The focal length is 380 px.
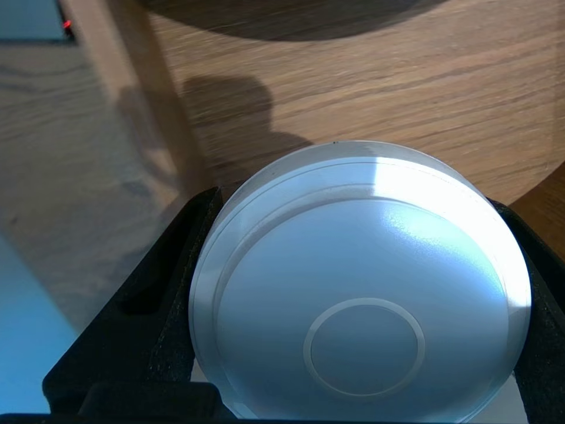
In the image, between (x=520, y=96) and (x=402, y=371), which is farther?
(x=520, y=96)

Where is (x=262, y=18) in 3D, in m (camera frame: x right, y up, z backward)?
(-0.011, 0.107, -0.217)

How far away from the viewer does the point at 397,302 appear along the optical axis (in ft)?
0.25

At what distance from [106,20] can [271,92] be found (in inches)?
3.79

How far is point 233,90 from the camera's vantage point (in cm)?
23.1

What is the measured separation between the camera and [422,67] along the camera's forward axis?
0.23m

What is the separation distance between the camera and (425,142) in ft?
0.80

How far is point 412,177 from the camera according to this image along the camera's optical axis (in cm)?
7.2

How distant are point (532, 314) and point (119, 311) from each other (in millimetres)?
86

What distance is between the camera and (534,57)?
226 mm

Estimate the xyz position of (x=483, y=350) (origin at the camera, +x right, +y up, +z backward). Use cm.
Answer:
(4.2, -2.9, -7.7)

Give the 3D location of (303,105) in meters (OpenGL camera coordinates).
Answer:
(0.013, 0.065, -0.235)

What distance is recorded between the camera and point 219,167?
0.815 ft

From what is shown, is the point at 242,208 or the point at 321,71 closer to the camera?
the point at 242,208

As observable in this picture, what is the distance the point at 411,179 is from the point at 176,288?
5.3 centimetres

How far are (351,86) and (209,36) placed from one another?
3.37 inches

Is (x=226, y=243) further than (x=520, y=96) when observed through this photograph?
No

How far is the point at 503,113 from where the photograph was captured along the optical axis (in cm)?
23.8

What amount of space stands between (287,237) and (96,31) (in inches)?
5.32

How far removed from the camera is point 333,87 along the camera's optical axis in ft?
0.76

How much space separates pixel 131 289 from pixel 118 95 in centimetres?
11.1
